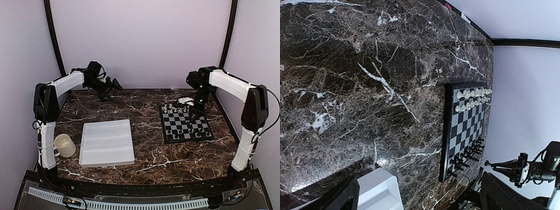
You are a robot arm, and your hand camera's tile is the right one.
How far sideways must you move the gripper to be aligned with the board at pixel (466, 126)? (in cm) 15 cm to the right
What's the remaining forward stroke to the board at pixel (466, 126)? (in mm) Approximately 314 mm
